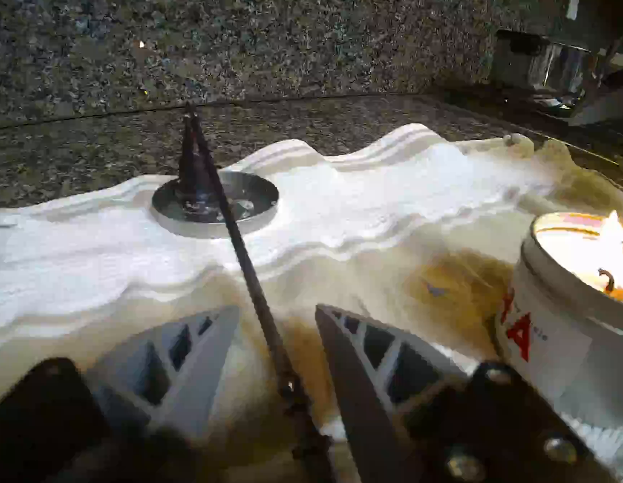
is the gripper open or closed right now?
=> Open
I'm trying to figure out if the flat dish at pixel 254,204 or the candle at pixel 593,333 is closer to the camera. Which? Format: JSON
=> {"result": "candle"}
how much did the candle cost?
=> Can't tell from the photo
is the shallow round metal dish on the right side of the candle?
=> No, the dish is to the left of the candle.
